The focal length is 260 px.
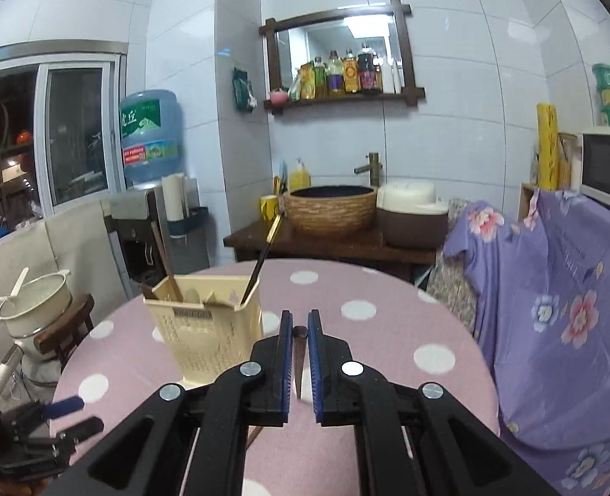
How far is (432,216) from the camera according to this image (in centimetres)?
68.0

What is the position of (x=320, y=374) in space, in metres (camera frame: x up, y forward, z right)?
(-0.040, 0.076, 0.005)

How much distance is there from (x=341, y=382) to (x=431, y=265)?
78.4cm

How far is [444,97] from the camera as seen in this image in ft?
2.976

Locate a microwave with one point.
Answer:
(608, 164)

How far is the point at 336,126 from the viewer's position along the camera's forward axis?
1.146 metres

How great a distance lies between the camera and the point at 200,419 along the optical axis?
0.199ft

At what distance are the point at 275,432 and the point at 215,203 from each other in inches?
38.04

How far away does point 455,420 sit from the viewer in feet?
0.168

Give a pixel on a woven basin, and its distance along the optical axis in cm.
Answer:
(333,209), 85.6 cm

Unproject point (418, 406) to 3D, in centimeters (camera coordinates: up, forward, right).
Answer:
(-4.7, 6.2, 3.4)

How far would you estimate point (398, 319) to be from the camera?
460mm

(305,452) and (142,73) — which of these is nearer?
(305,452)

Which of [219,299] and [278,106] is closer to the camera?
[219,299]

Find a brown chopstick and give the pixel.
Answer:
(300, 351)

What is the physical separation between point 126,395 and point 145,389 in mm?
38

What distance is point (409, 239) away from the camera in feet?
2.418

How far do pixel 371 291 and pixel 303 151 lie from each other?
91.3 centimetres

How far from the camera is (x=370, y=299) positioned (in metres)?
0.535

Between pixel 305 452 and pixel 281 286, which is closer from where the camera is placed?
pixel 305 452
